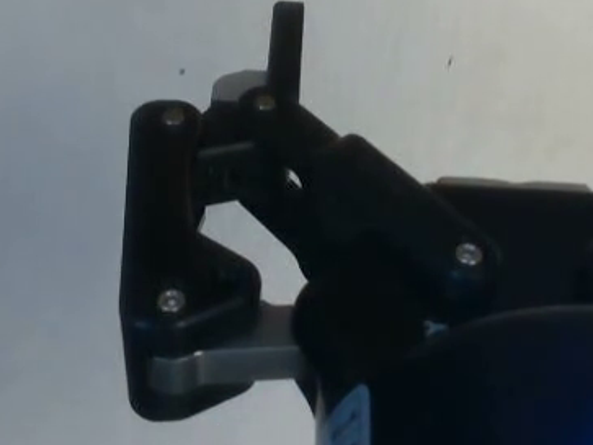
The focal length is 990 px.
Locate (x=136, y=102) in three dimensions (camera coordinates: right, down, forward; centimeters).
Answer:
(-7.3, -5.5, 45.1)

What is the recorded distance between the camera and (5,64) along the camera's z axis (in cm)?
44.6

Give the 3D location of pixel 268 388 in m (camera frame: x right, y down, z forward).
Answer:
(-0.014, 0.087, 0.524)

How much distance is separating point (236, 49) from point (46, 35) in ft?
0.27

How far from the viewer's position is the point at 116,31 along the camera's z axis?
0.44m

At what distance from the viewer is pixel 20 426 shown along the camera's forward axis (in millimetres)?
542

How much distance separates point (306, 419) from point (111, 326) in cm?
11.4

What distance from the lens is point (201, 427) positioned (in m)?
0.54

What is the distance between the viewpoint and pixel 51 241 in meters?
0.49

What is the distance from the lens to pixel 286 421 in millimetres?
533

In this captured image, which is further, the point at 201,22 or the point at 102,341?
the point at 102,341

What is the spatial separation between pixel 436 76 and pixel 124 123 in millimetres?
144

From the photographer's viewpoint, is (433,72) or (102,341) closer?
(433,72)

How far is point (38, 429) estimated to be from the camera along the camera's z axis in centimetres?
54.3

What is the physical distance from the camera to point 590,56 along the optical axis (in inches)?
16.91

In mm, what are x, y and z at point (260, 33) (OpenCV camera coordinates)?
(-16, -83, 432)

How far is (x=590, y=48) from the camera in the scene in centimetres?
42.8

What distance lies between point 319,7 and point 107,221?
0.15 m

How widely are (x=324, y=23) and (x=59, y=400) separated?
24.8 cm

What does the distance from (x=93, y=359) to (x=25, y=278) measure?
56mm

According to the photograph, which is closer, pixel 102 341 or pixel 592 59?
pixel 592 59
